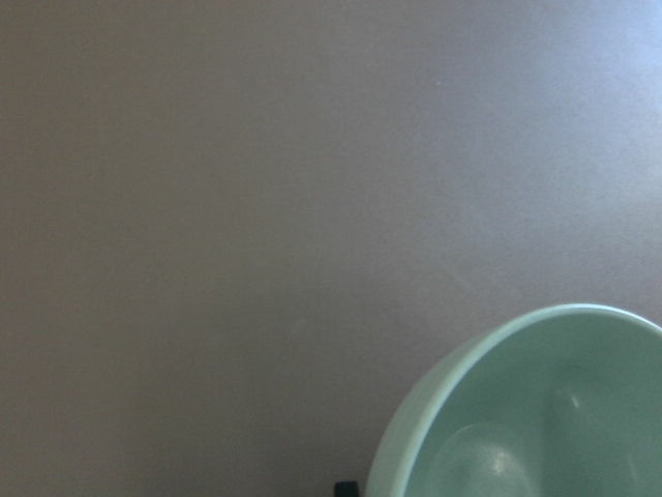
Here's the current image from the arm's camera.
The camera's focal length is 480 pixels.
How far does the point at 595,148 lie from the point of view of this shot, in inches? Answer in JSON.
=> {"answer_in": 10.5}
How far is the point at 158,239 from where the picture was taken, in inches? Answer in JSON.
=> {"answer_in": 7.3}
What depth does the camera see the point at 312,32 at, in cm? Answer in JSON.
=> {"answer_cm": 22.8}
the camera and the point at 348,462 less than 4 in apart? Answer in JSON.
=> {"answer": false}
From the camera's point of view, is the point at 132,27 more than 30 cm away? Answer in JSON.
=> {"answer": false}
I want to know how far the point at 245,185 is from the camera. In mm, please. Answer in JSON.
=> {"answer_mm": 201}
